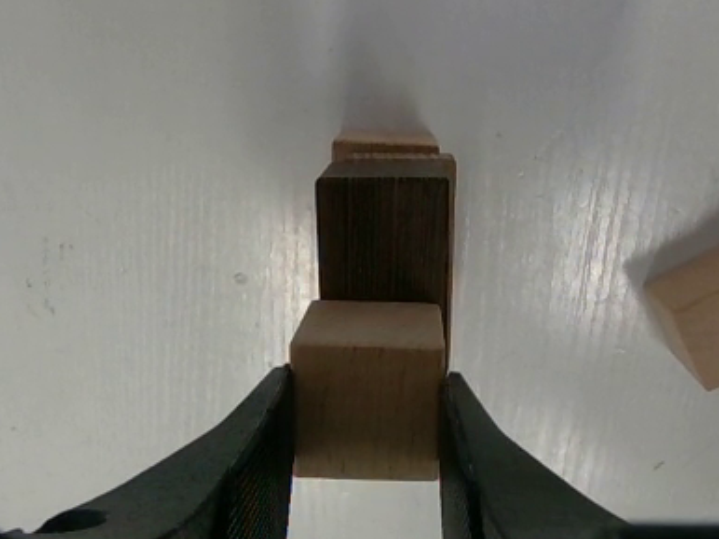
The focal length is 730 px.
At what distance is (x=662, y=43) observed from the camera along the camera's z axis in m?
0.217

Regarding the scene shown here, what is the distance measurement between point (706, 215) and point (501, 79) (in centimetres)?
8.0

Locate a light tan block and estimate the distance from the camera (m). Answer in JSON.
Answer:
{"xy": [366, 347], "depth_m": 0.139}

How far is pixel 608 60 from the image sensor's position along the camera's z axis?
21.9 cm

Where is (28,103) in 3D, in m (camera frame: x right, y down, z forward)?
(-0.103, -0.052, 0.234)

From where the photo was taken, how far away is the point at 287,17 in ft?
0.728

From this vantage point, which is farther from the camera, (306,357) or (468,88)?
(468,88)

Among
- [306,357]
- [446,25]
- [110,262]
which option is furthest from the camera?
[110,262]

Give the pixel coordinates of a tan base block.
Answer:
[386, 148]

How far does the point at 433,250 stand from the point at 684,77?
11.4 centimetres

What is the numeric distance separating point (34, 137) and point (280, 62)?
0.082m

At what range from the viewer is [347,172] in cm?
16.5

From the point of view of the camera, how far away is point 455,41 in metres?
0.221

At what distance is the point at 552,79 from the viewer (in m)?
0.222

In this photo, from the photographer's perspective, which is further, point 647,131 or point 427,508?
point 427,508

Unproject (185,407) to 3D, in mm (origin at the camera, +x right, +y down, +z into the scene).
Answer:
(-62, 49, 261)

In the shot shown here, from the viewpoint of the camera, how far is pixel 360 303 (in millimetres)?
164

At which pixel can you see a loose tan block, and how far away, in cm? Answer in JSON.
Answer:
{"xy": [718, 319], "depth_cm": 21.0}

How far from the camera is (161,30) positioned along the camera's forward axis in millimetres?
225

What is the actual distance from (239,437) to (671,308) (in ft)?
0.513
